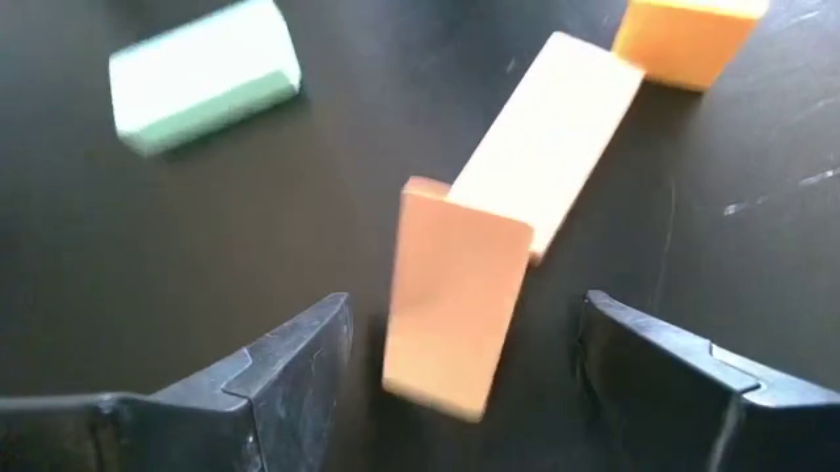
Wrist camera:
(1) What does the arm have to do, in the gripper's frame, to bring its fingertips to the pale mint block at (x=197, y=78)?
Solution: Left: 3.5 inches, then up: 2.2 inches, then forward: 2.3 inches
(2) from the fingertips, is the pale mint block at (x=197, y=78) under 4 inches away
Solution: No
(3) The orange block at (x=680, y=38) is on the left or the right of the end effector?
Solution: Right
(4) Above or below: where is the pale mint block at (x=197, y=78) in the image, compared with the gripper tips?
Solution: Above
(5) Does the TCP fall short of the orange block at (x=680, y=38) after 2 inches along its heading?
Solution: No
